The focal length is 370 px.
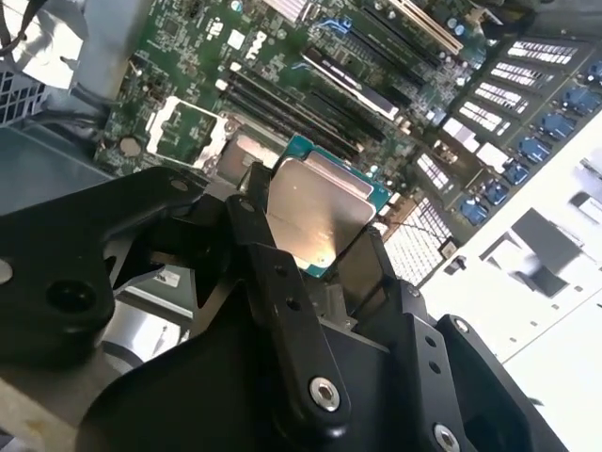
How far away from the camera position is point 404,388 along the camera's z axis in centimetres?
7.7

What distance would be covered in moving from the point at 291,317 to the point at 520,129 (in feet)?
0.90

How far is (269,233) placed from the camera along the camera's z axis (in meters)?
0.10

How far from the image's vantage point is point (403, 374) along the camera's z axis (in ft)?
0.27

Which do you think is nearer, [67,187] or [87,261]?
[87,261]

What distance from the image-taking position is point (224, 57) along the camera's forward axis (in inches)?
13.64

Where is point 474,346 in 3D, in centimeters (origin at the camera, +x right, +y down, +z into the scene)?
(4.8, 3.4, 10.3)

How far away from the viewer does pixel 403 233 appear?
0.38m

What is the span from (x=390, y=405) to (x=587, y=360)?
0.72 m

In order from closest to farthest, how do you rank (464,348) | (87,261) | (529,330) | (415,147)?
(87,261) → (464,348) → (415,147) → (529,330)

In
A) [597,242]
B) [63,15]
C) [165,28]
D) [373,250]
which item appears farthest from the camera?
[597,242]

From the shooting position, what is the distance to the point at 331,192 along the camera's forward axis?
0.14m

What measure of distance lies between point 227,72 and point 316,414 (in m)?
0.34

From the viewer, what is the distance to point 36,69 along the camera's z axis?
273 millimetres

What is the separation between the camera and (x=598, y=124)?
0.23 meters

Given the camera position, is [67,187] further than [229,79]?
Yes

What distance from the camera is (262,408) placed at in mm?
64

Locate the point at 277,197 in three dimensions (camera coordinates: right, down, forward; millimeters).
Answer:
(-8, -10, 138)

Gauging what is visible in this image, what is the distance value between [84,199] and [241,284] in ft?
0.13

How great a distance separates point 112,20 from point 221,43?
10.4cm

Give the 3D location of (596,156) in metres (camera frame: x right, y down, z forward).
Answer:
(0.333, -0.077, 0.413)

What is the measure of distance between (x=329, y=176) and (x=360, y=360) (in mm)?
70
